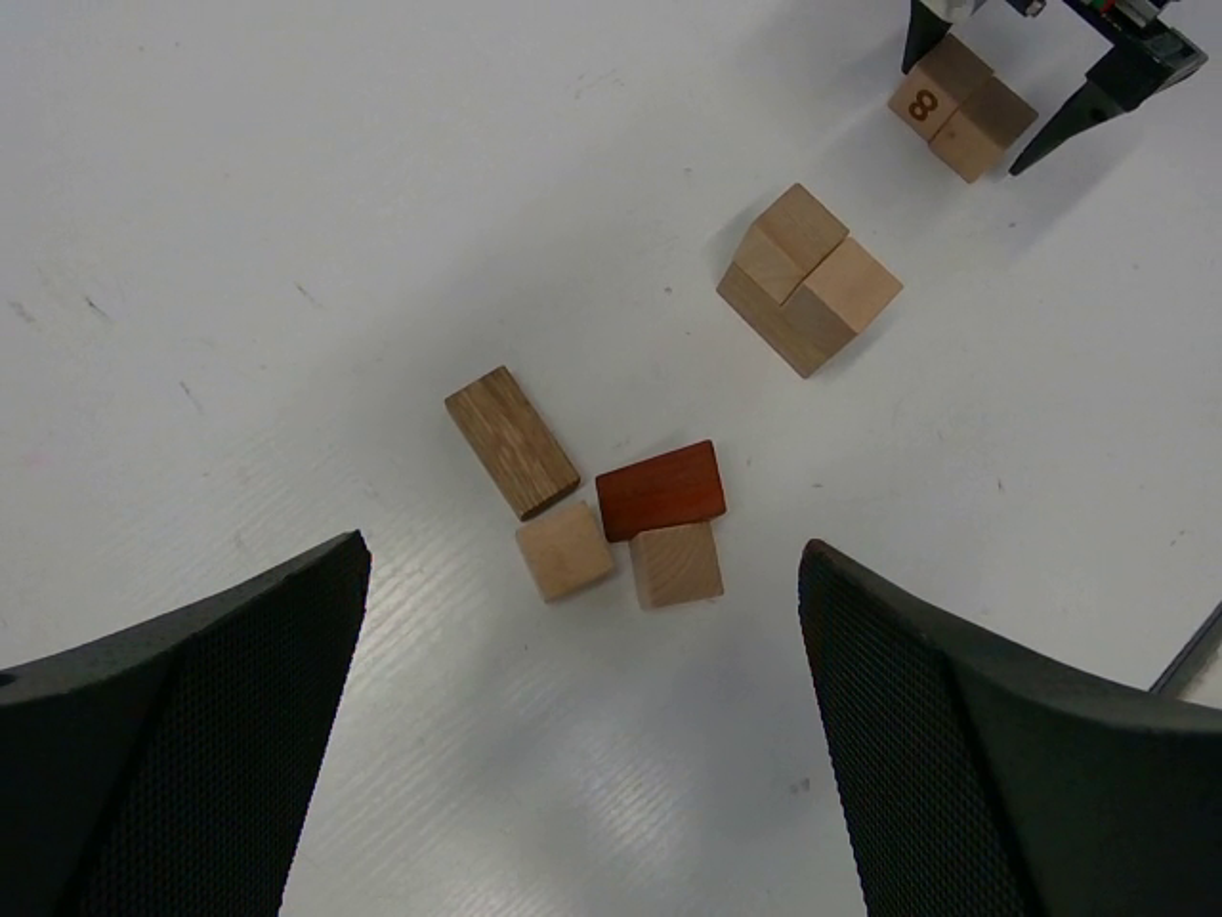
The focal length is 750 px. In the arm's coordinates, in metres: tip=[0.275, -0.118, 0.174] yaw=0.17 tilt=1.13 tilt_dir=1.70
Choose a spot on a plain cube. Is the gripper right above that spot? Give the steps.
Plain cube: pixel (566, 553)
Where the gripper would land: (559, 598)
Error right in the picture ≈ 0.002 m
Error up in the picture ≈ 0.017 m
Picture right, in the arm's axes = (cos(yaw), sin(yaw)) = (cos(0.17), sin(0.17)) = (0.986, 0.169)
Picture up, in the arm's axes = (-sin(yaw), cos(yaw)) = (-0.169, 0.986)
Move = error right × picture right + error up × picture up = 0.002 × (0.986, 0.169) + 0.017 × (-0.169, 0.986) = (-0.001, 0.017) m
New position = tip + move = (0.275, -0.118) + (-0.001, 0.017) = (0.274, -0.101) m
Length of the move = √((-0.001)² + 0.017²) = 0.017 m
Lined up (within 0.02 m)? 0.017 < 0.02, so yes
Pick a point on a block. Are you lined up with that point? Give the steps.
Block: pixel (493, 415)
Where the gripper would land: (559, 598)
Error right in the picture ≈ -0.030 m
Error up in the picture ≈ 0.075 m
Picture right, in the arm's axes = (cos(yaw), sin(yaw)) = (cos(0.17), sin(0.17)) = (0.986, 0.169)
Picture up, in the arm's axes = (-sin(yaw), cos(yaw)) = (-0.169, 0.986)
Move = error right × picture right + error up × picture up = -0.030 × (0.986, 0.169) + 0.075 × (-0.169, 0.986) = (-0.042, 0.069) m
New position = tip + move = (0.275, -0.118) + (-0.042, 0.069) = (0.233, -0.049) m
Length of the move = √((-0.042)² + 0.069²) = 0.081 m
Lined up (within 0.02 m)? 0.081 ≥ 0.02, so no
